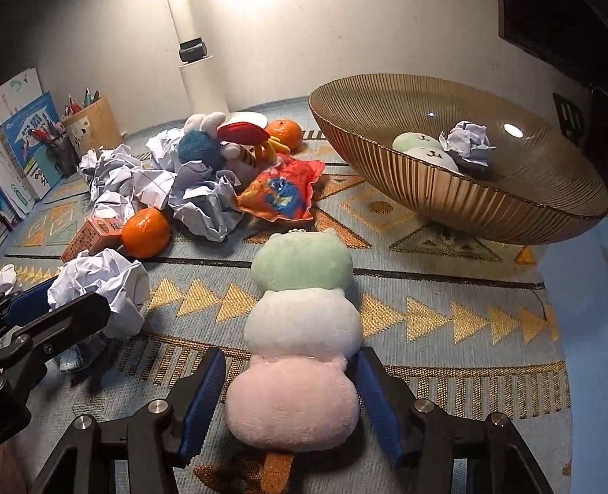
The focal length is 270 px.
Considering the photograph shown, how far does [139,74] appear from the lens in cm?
33.6

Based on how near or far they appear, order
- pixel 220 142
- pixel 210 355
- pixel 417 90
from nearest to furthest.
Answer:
pixel 210 355 → pixel 220 142 → pixel 417 90

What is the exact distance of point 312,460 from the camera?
91mm

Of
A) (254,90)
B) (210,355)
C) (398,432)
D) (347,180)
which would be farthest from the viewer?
(254,90)

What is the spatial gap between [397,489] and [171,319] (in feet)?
0.515

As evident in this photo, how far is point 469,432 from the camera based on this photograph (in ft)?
0.187

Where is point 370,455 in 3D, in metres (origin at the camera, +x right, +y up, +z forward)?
(0.031, -0.090, 0.091)

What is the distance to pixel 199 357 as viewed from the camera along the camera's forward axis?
0.131m

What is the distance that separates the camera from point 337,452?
0.093 m

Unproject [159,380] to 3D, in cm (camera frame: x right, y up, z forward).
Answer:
(-8.0, -7.2, 12.1)

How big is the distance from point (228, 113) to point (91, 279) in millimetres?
304

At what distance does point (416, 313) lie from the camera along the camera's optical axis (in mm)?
139

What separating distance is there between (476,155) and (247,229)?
0.744 ft

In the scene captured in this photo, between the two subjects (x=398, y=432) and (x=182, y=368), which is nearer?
(x=398, y=432)

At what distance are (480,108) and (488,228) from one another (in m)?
0.240

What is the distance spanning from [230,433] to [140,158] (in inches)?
15.69

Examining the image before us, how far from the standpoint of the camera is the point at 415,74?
0.989 feet

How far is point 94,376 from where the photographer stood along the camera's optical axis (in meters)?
0.121

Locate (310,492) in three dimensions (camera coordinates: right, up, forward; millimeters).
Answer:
(5, -103, 81)

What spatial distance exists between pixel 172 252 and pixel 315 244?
11.8cm

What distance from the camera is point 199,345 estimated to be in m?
0.135

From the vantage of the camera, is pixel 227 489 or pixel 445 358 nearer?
pixel 227 489
